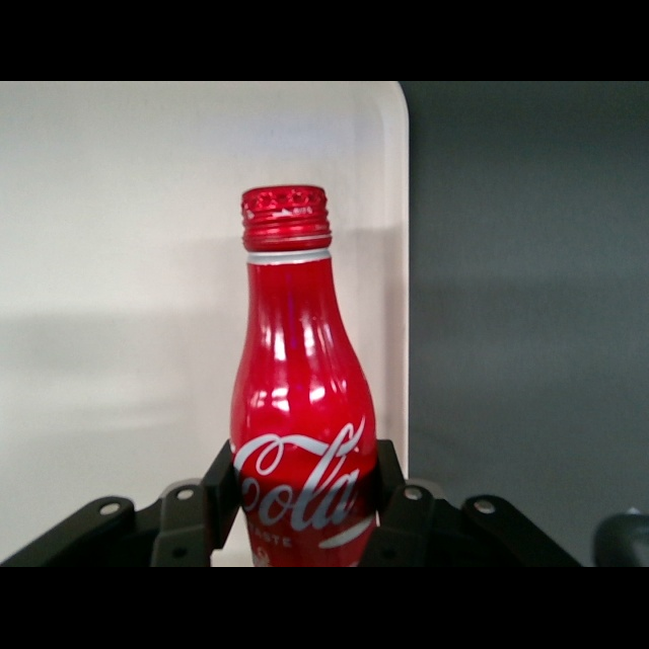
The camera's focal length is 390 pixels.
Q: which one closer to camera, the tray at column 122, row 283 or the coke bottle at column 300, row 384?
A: The coke bottle
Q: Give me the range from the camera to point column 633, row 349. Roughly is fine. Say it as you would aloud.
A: Two hundred twenty-six millimetres
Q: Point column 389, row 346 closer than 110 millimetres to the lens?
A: Nope
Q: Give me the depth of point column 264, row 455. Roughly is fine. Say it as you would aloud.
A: One hundred thirteen millimetres
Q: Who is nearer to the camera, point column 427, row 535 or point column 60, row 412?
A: Point column 427, row 535
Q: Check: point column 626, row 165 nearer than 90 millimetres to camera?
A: Nope
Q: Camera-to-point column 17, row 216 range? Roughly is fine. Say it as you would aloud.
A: One hundred ninety-one millimetres
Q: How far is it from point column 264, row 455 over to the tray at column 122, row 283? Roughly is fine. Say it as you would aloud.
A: One hundred thirty-six millimetres
